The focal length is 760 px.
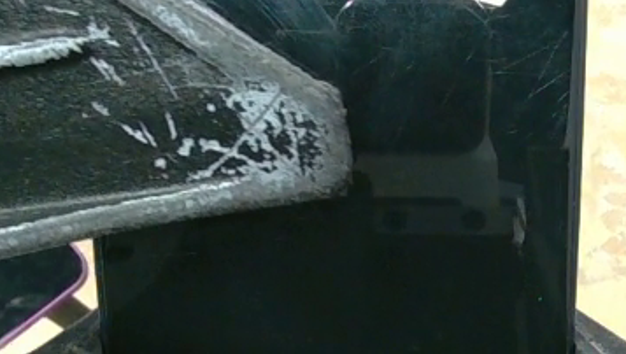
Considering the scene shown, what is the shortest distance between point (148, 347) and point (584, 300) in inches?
15.36

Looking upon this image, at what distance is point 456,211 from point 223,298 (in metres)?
0.036

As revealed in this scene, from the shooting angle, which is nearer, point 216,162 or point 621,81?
point 216,162

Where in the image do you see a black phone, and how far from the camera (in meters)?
[337, 209], 0.109 meters

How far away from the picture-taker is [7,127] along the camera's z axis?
0.099 metres

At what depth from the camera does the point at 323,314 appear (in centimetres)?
11.1

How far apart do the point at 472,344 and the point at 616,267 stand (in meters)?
0.385

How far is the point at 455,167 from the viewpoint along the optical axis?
0.353 feet

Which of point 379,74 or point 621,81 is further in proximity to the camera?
point 621,81

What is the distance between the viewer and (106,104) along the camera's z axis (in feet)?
0.319

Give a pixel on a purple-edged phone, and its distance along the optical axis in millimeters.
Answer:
[4, 297], 358 millimeters

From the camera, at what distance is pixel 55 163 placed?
9.9 centimetres

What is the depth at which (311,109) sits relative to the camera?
0.097 meters

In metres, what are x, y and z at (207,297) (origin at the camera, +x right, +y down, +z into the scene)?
(-0.015, 0.018, 0.112)

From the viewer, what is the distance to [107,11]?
95 mm

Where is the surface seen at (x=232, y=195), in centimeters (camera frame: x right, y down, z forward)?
(-1.0, 0.2, 9.8)

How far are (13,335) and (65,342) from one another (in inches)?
10.53

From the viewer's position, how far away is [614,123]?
51.3cm
